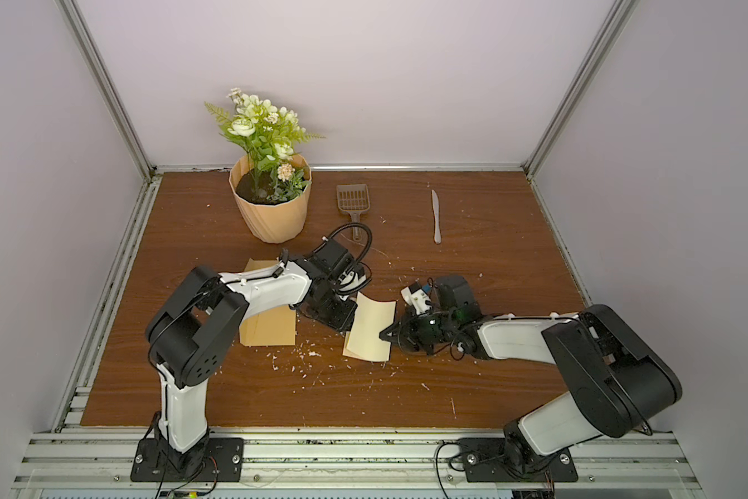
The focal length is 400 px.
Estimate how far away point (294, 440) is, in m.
0.784
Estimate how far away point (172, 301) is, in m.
0.526
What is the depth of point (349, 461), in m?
0.763
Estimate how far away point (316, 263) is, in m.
0.774
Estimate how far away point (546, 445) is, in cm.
60.8
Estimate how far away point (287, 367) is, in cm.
86.0
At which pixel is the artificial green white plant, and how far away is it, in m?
(270, 140), 0.878 m
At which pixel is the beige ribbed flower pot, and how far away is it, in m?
(278, 222), 0.966 m
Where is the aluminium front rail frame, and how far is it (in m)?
(275, 460), 0.765 m
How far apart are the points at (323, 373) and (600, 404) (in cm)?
52.1
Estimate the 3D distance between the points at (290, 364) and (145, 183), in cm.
75.6
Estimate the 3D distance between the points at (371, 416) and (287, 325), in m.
0.256
